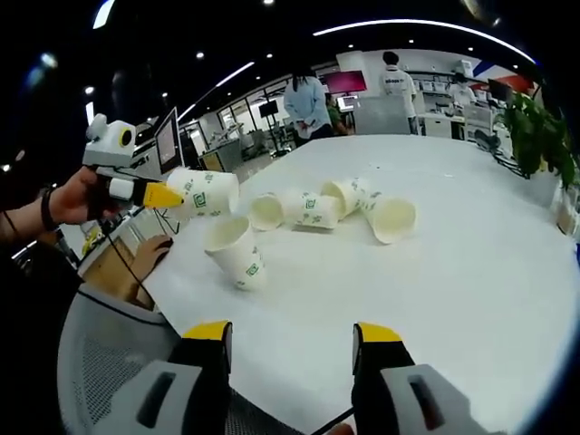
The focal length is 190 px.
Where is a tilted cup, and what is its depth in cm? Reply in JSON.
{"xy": [237, 256], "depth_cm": 22.4}
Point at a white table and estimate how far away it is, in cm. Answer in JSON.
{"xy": [452, 272], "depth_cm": 18.2}
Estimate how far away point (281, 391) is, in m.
0.139
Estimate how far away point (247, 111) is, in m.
4.749
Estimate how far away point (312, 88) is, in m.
1.399
